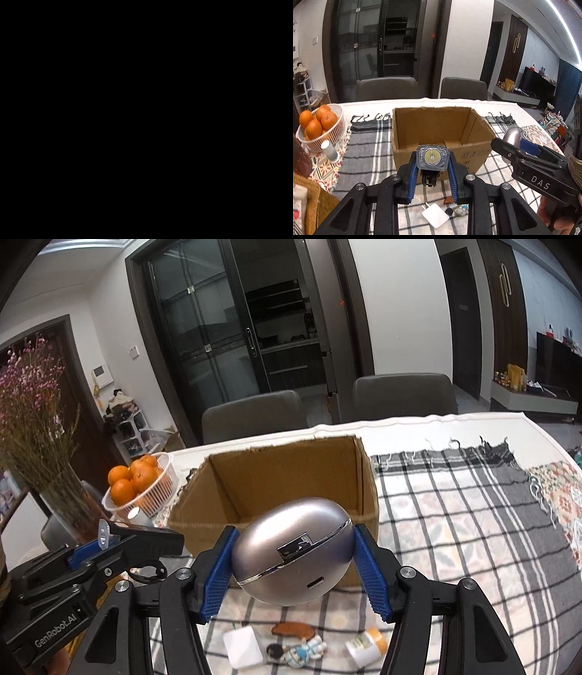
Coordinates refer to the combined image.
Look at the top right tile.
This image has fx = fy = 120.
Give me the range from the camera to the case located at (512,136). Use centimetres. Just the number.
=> 14.4
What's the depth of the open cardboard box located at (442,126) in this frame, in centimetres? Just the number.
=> 37.6
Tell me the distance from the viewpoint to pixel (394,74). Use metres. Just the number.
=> 3.068
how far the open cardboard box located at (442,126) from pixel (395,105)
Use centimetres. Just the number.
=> 33.3
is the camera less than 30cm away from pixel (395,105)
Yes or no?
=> no
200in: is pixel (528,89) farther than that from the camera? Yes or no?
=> no
